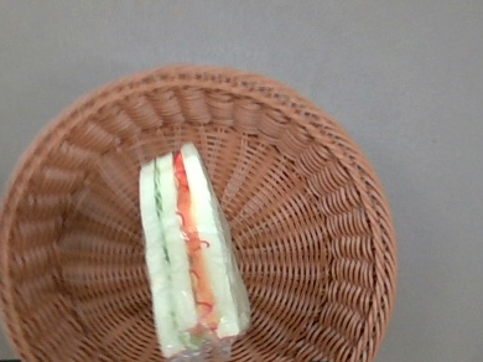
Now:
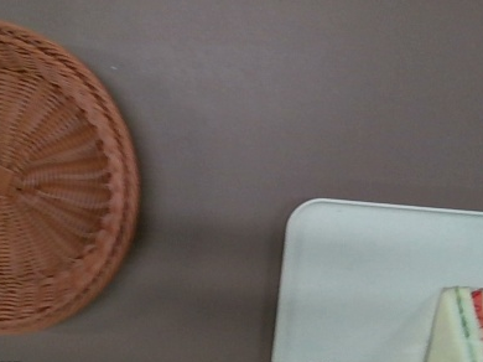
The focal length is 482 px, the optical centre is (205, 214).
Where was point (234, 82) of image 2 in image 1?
out of view
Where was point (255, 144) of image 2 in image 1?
out of view
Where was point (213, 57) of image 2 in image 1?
[479, 162]
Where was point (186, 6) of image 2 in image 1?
[462, 96]
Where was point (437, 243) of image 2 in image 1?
out of view
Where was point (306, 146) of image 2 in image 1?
out of view
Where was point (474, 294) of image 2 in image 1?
out of view
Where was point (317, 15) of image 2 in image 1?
out of view
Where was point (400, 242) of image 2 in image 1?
out of view
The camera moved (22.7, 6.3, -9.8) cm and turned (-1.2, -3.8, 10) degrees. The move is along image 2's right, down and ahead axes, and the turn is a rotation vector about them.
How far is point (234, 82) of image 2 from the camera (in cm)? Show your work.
Same point in image 1: out of view, so can't triangulate
Estimated depth ≈ 47.1 cm
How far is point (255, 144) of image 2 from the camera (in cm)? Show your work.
Same point in image 1: out of view, so can't triangulate
Estimated depth ≈ 47.9 cm
